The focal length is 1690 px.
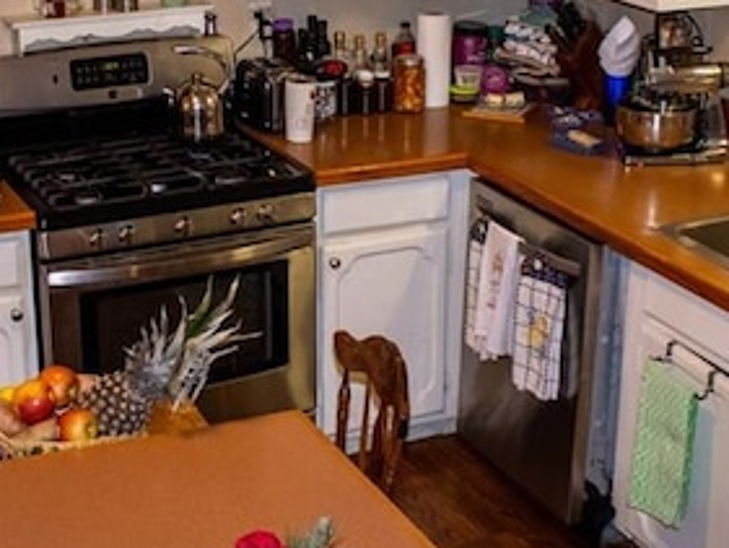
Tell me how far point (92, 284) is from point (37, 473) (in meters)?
1.57

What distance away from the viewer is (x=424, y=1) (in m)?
5.24

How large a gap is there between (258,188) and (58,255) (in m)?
0.55

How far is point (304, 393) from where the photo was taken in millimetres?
4672

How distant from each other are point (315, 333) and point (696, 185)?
43.4 inches

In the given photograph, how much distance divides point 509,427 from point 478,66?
3.73ft

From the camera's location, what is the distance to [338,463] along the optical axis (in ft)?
9.26

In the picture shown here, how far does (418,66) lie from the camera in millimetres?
4984

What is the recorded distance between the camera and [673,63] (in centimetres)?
455

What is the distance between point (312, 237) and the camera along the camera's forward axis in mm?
4517

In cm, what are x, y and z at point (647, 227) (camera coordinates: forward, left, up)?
(406, -68, 11)

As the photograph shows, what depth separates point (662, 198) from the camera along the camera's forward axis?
4267 millimetres

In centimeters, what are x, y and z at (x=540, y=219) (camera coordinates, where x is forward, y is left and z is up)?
(430, -45, 14)

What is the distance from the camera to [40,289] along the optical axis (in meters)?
4.25

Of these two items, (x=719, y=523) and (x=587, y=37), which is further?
(x=587, y=37)

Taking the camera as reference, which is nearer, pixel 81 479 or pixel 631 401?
pixel 81 479

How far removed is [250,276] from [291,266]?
0.12m

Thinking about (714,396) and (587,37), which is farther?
(587,37)

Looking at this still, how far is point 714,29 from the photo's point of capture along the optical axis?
15.3 feet

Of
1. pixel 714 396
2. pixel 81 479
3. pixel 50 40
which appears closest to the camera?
pixel 81 479

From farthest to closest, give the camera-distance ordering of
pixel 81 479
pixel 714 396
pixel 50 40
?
pixel 50 40, pixel 714 396, pixel 81 479

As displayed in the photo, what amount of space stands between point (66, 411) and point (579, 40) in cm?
253

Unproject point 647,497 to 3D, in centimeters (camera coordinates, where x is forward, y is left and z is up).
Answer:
(410, -68, -54)
